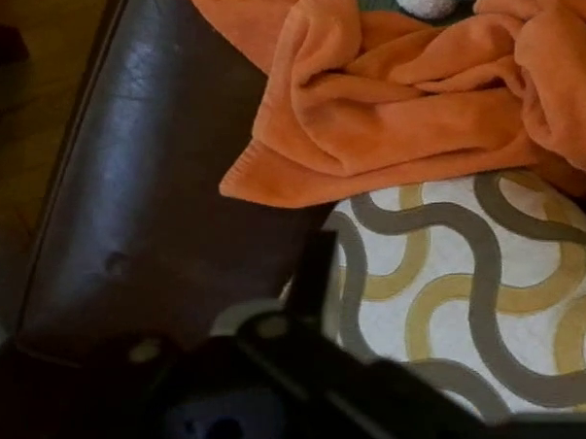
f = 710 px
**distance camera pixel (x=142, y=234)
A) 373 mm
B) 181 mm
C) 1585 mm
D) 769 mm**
D) 769 mm

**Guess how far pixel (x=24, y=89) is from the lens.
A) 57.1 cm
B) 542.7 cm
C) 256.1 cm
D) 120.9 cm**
D) 120.9 cm

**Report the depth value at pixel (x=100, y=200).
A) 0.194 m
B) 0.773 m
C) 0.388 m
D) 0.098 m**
B) 0.773 m

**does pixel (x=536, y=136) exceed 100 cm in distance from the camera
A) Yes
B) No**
B) No

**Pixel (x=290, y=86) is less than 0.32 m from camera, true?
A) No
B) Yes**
A) No

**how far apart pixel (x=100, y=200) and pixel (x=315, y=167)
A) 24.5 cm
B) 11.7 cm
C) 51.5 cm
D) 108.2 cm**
A) 24.5 cm

